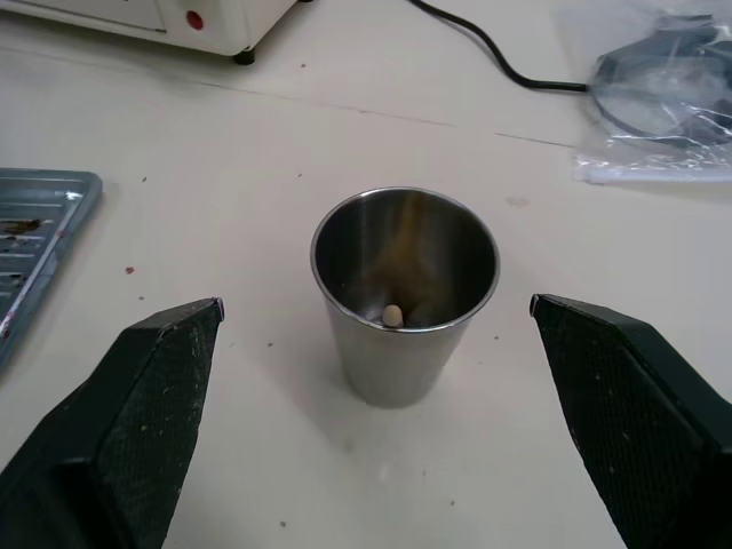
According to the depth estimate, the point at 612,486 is 2.8 inches from the camera.
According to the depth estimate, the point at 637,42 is 14.5 inches from the camera.
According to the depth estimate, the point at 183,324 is 3.2 inches from the camera.
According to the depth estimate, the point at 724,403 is 2.4 inches from the camera.
